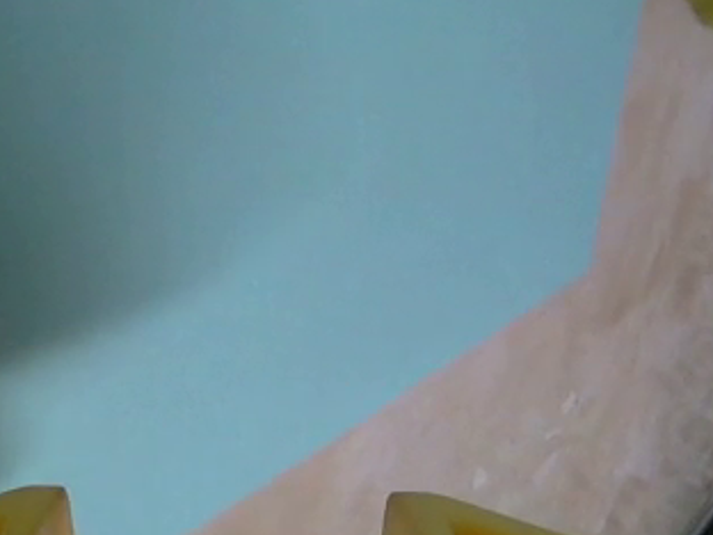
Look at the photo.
Need depth of the spot at pixel 387,325 from the camera.
Answer:
16.0 cm
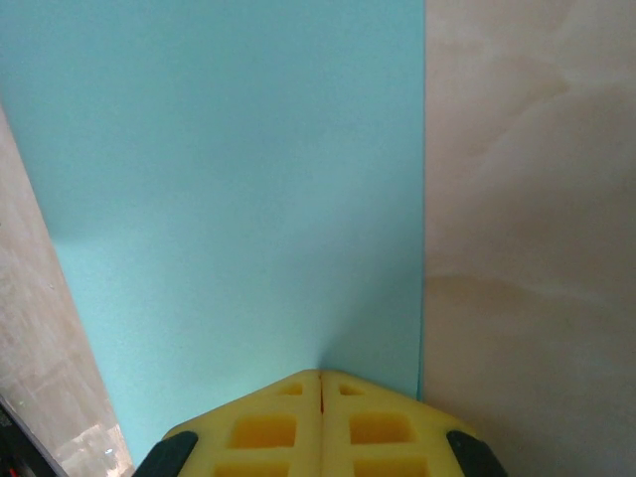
Need depth of the spot at pixel 328,56 from the camera.
Answer:
6.6 cm
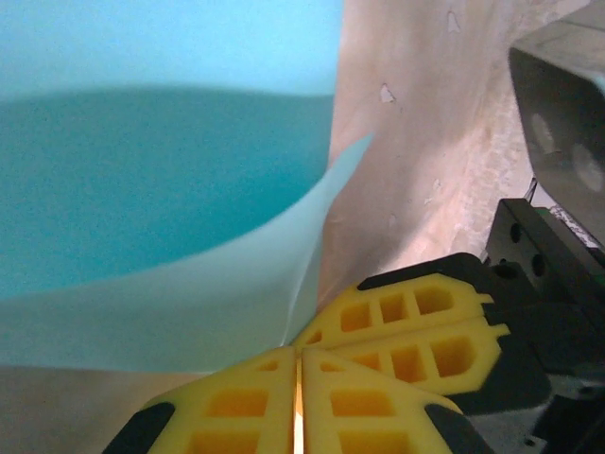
Need depth of the spot at pixel 205,121 from the camera.
Answer:
6.8 cm
